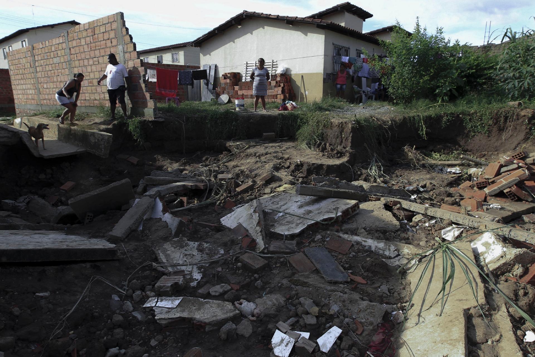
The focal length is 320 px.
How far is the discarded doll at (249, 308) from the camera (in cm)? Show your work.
Opposite edges: (240, 299), (257, 318)
Actual size ≈ 21.4 cm
Apparent size = sqrt((257 - 240)^2 + (318 - 299)^2) = 25 px
Depth = focal length * actual size / apparent size = 320 * 21.4 / 25 = 273.9 cm
